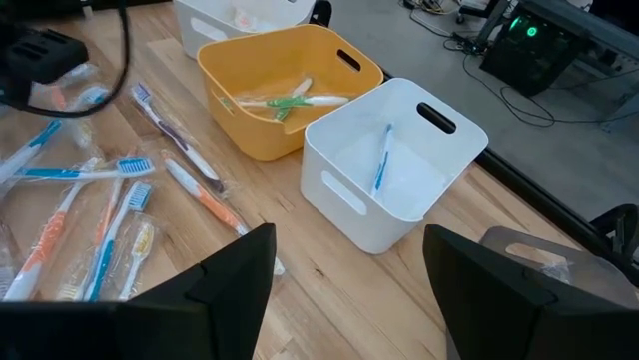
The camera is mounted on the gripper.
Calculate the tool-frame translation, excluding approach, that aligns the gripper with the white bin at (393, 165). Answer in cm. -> right 8.4 cm and down 7.1 cm
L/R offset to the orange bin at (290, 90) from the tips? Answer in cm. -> left 5.4 cm
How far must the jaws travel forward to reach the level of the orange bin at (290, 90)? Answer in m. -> 0.388 m
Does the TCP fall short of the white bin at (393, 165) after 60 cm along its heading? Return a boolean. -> false
